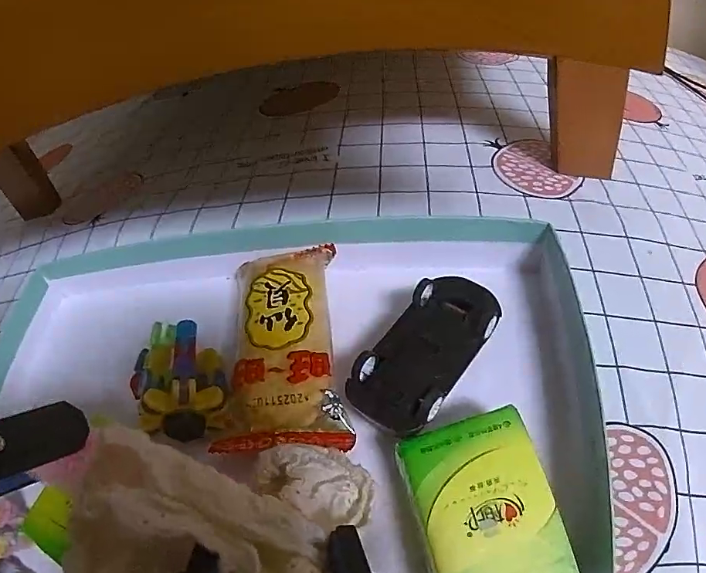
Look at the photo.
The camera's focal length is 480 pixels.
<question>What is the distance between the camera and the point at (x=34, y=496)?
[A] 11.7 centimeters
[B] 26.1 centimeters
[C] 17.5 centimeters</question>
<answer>C</answer>
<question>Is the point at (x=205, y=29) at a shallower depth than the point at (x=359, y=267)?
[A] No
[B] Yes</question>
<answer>B</answer>
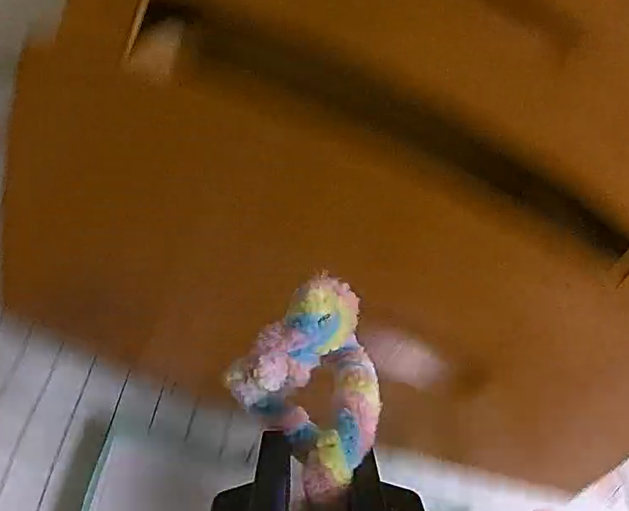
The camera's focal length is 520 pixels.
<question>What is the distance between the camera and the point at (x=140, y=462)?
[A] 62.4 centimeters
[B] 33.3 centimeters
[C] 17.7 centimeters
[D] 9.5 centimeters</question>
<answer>B</answer>
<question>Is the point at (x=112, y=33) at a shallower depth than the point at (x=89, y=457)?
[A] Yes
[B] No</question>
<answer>A</answer>
